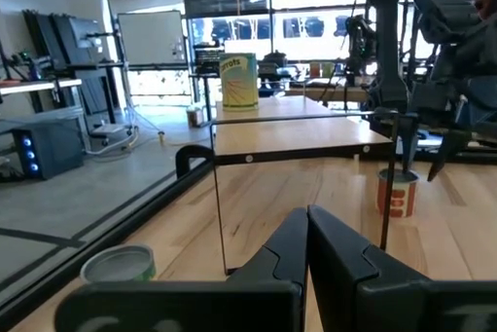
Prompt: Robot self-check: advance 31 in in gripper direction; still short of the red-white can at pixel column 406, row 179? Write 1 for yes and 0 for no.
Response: 0

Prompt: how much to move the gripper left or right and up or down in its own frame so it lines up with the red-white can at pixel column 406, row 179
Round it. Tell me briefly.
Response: Go 0.18 m to the right and 0.13 m down.

